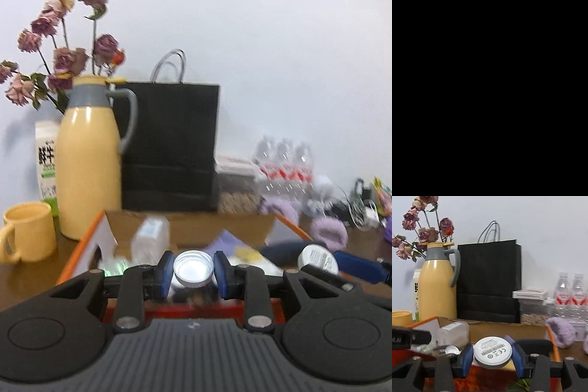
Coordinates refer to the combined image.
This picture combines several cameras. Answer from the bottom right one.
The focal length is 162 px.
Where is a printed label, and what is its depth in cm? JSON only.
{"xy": [493, 351], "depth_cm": 13.9}
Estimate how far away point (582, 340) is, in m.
0.467
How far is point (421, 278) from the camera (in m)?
0.497
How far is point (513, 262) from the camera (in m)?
0.523
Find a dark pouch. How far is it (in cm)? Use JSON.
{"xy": [535, 344], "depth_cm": 24.5}
